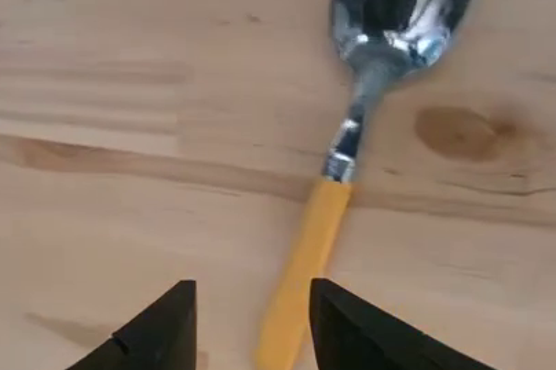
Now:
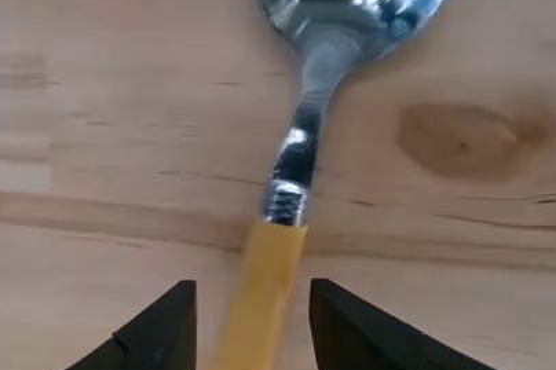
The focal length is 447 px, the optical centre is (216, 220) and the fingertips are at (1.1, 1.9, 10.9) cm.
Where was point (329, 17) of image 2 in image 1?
[377, 52]
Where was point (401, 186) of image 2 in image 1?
[415, 161]
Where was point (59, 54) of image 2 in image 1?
[193, 62]
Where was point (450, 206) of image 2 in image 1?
[448, 176]
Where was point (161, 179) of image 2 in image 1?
[254, 149]
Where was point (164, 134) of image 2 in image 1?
[257, 118]
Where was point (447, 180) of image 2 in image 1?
[447, 159]
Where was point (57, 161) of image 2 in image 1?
[181, 134]
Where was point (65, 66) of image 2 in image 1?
[196, 70]
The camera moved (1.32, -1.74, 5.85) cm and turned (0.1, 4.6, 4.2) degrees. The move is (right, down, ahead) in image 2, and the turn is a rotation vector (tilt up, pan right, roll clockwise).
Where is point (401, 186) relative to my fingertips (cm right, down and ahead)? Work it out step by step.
Same point in image 1: (415, 161)
Lens distortion: small
With the camera's turn undone = (415, 161) rotated by (-0.1, -4.6, -4.2) degrees = (369, 151)
Parallax in y = 151 - 186 = -35 px
Pixels from centre = 151 - 220 = -69 px
Depth = (focal length * move down - pixels from centre * move ahead) / parallax = (447 * (-1.74) - (-69) * 5.85) / (-35) = (-777.78 - (-403.65)) / (-35) = -374.13 / (-35) = 10.7 cm
Right of the camera = (x - centre x) * depth / focal length = (401 - 216) * 10.7 / 447 = 4.4 cm
Down from the camera = (y - centre y) * depth / focal length = (186 - 220) * 10.7 / 447 = -0.8 cm
Offset = (right, down, depth) - fingertips = (4.4, -0.8, 10.7) - (1.1, 1.9, 10.9) = (3.3, -2.7, -0.2) cm
Between the fingers? no
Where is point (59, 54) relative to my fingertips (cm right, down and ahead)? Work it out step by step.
Same point in image 1: (193, 62)
Lens distortion: small
With the camera's turn undone = (193, 62) rotated by (-0.1, -4.6, -4.2) degrees = (145, 65)
Parallax in x = 145 - 59 = 86 px
Pixels from centre = 145 - 216 = -71 px
Depth = (focal length * move right - pixels from centre * move ahead) / parallax = (447 * 1.32 - (-71) * 5.85) / 86 = (590.04 - (-415.35)) / 86 = 1005.39 / 86 = 11.7 cm
Right of the camera = (x - centre x) * depth / focal length = (59 - 216) * 11.7 / 447 = -4.1 cm
Down from the camera = (y - centre y) * depth / focal length = (54 - 220) * 11.7 / 447 = -4.3 cm
Offset = (right, down, depth) - fingertips = (-4.1, -4.3, 11.7) - (1.1, 1.9, 10.9) = (-5.2, -6.2, 0.8) cm
Between the fingers? no
